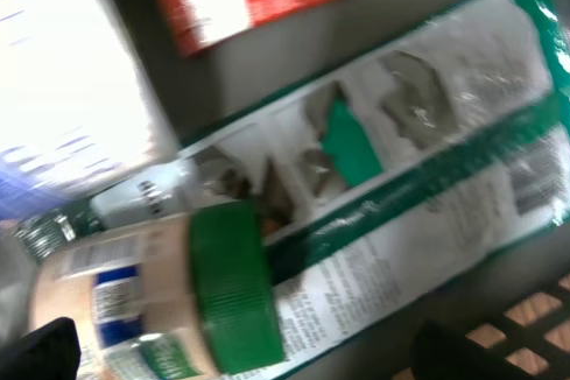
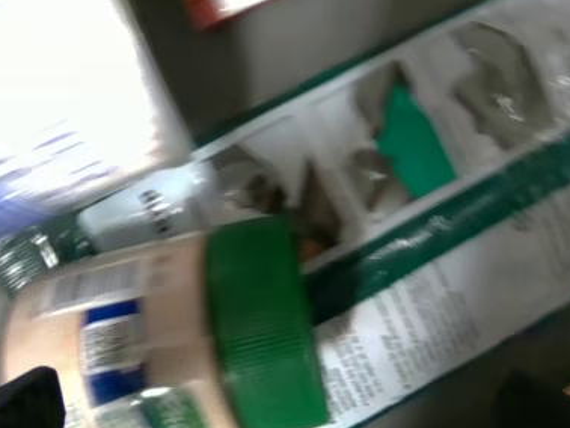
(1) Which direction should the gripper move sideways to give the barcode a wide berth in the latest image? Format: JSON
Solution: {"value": "right"}
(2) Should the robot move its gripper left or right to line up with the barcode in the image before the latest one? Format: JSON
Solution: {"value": "left"}
